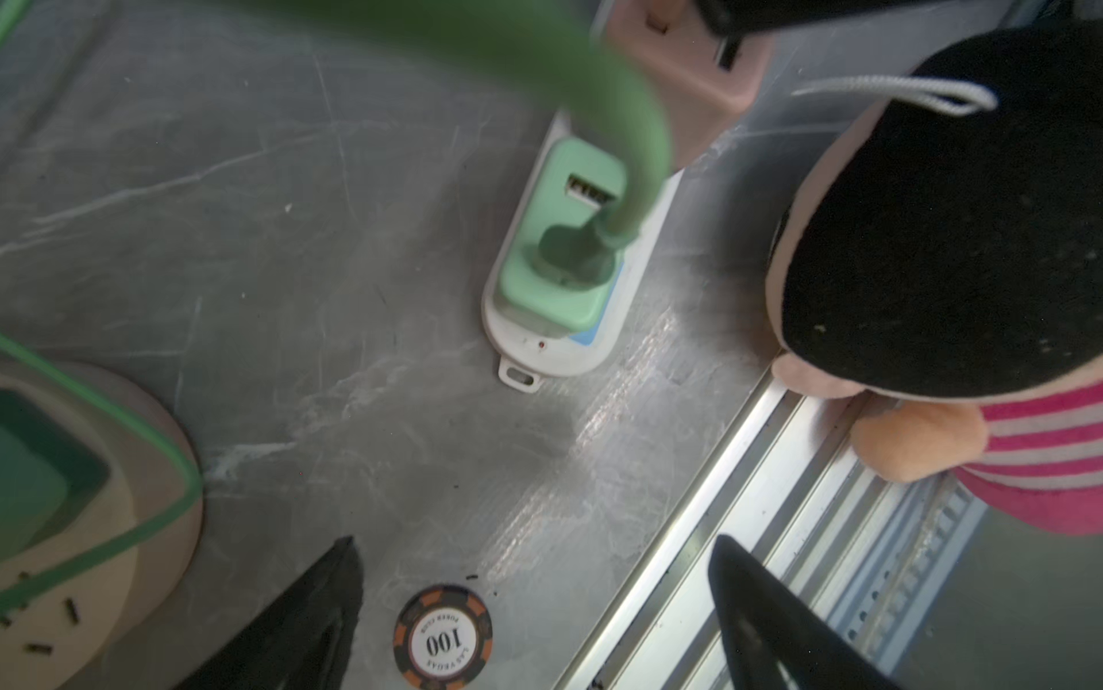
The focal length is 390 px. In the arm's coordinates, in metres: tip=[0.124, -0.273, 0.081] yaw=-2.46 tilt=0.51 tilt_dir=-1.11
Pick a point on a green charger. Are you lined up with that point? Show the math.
Green charger: pixel (583, 176)
Spot straight below the gripper: (514, 470)
Error right in the image ≈ 0.010 m
Error up in the image ≈ 0.086 m
Image right, in the arm's axes = (cos(yaw), sin(yaw)) = (cos(-2.46), sin(-2.46)) = (-0.777, -0.630)
Image up, in the arm's axes = (-sin(yaw), cos(yaw)) = (0.630, -0.777)
Move = error right × image right + error up × image up = 0.010 × (-0.777, -0.630) + 0.086 × (0.630, -0.777) = (0.046, -0.073) m
Target = tip + move = (0.124, -0.273) + (0.046, -0.073) = (0.170, -0.346) m
Distance to move = √(0.046² + (-0.073)²) = 0.086 m
Lined up (within 0.02 m)? 0.086 ≥ 0.02, so no
